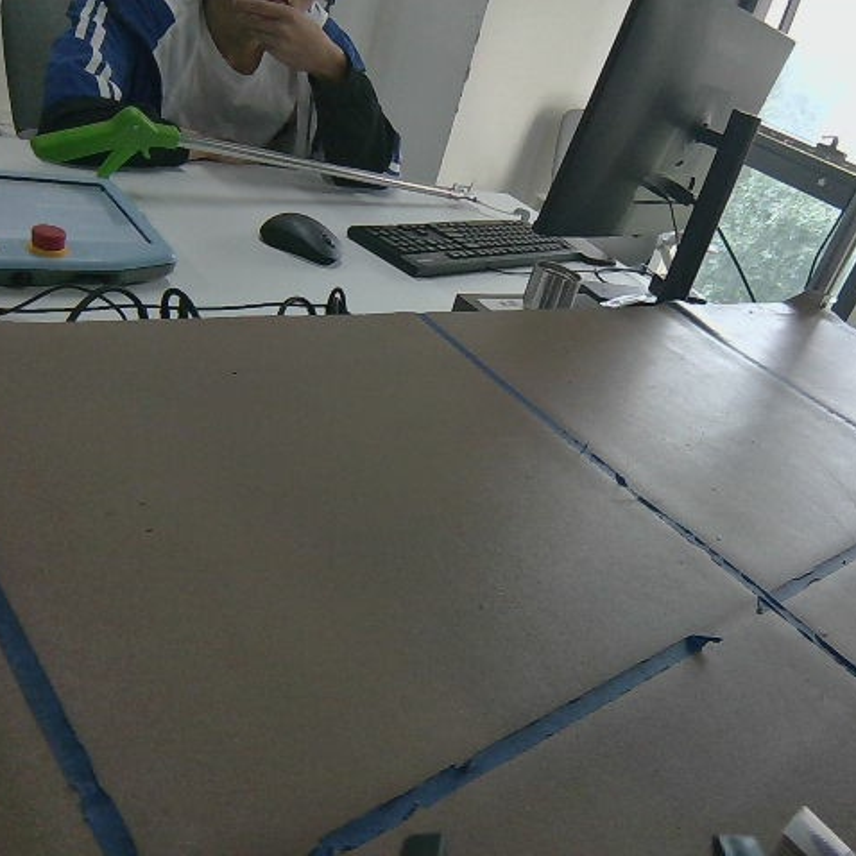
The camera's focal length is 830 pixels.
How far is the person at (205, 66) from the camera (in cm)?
116.5
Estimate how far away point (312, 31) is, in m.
1.197
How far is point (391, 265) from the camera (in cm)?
113.9
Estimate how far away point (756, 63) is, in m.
1.178
